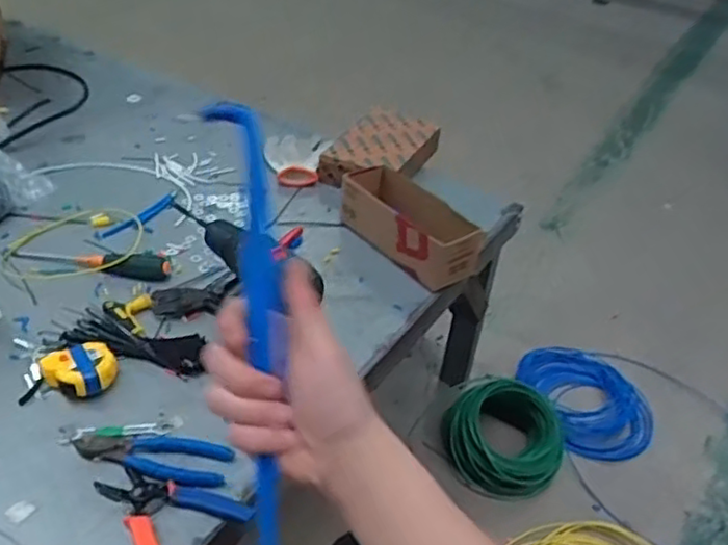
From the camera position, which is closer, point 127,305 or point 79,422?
point 79,422

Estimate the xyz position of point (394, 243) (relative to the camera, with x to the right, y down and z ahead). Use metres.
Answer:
(0.046, -0.043, 1.045)

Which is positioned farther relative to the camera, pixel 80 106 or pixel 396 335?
pixel 80 106

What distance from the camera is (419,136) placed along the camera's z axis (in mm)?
1326

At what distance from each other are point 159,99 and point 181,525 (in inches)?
42.84

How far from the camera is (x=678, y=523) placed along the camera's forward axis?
1336 mm

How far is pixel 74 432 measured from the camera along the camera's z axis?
0.766 m

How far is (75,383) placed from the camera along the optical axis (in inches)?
31.20

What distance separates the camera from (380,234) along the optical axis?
106.9 cm

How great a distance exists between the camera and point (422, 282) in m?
1.035

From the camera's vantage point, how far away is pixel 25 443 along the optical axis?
75.4 centimetres

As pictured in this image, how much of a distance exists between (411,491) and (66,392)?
522 mm

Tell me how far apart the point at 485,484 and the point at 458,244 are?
0.538m

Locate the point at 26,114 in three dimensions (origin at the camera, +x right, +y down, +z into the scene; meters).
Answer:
(-0.651, -0.304, 1.342)

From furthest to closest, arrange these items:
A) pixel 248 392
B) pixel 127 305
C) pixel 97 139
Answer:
pixel 97 139 > pixel 127 305 > pixel 248 392

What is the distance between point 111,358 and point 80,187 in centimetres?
48.3

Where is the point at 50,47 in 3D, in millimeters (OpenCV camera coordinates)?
(-777, -558, 1725)

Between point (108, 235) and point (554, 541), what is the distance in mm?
902

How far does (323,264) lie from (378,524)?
664 millimetres

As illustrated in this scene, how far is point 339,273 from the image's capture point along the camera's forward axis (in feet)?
3.493

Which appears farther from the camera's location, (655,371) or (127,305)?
(655,371)

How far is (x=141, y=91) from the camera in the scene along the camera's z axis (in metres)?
1.538

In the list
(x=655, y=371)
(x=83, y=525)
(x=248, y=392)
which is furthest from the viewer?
(x=655, y=371)
